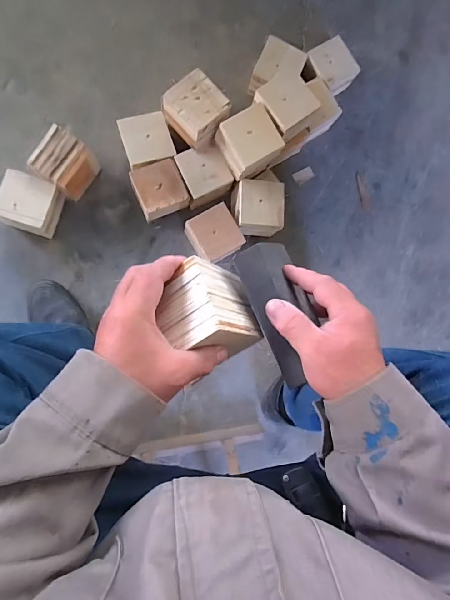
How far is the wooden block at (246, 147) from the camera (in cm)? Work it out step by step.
Endpoints: (234, 115), (265, 168)
True size: about 11.9 cm
Size in pixels = sqrt((265 - 234)^2 + (168 - 115)^2) = 61 px
Focal length: about 360 px
Distance from the camera = focal length * true size / size in pixels = 360 * 11.9 / 61 = 70.2 cm
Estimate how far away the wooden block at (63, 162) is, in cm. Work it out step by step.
Endpoints: (39, 143), (92, 182)
True size: about 12.9 cm
Size in pixels = sqrt((92 - 39)^2 + (182 - 143)^2) = 66 px
Distance from the camera = focal length * true size / size in pixels = 360 * 12.9 / 66 = 70.4 cm
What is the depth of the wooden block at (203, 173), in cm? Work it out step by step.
Endpoints: (190, 148), (210, 202)
True size: about 11.9 cm
Size in pixels = sqrt((210 - 190)^2 + (202 - 148)^2) = 58 px
Distance from the camera = focal length * true size / size in pixels = 360 * 11.9 / 58 = 73.9 cm
